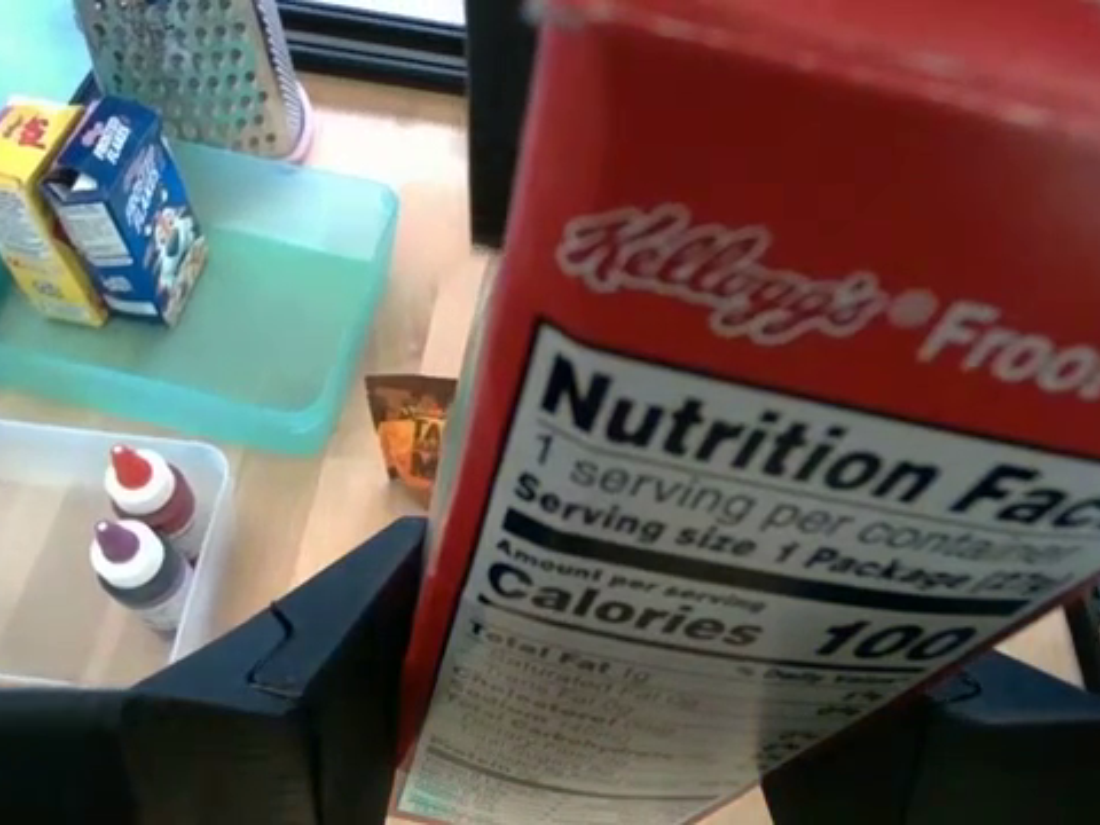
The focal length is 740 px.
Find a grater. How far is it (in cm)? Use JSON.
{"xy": [191, 56], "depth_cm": 50.3}
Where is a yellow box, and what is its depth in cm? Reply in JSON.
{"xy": [1, 168], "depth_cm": 39.0}
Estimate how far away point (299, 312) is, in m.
0.51
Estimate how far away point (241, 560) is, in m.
0.42
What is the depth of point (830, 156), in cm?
2.7
